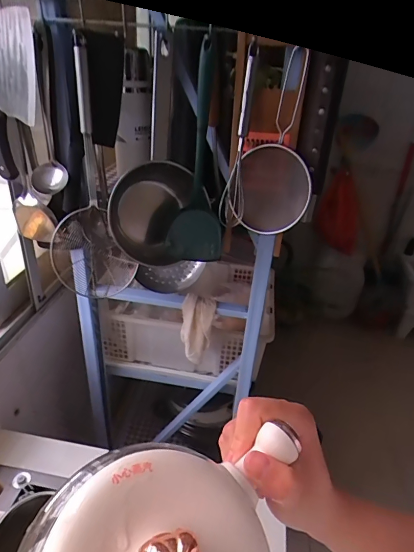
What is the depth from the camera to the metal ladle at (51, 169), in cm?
59.3
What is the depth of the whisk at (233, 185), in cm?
56.8
